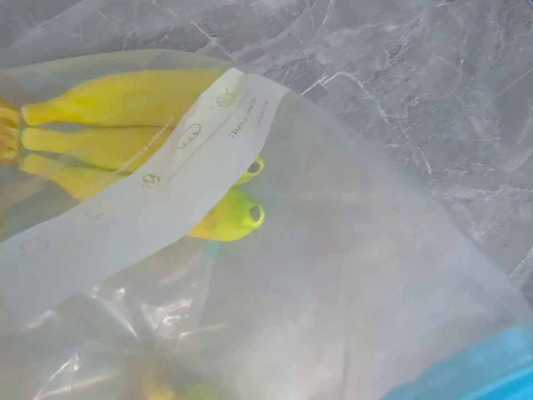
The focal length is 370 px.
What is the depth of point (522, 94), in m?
0.377
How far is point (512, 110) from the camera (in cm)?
37.4
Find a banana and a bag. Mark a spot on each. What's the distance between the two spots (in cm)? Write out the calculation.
Banana: pixel (141, 97), depth ≈ 28.0 cm
Bag: pixel (26, 178), depth ≈ 26.2 cm
Gap across the image ≈ 9.4 cm
Depth gap = 28.0 - 26.2 = 1.8 cm
Distance = √(gap across the image² + depth gap²) = √(9.4² + 1.8²) = 9.6 cm
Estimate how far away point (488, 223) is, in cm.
36.3
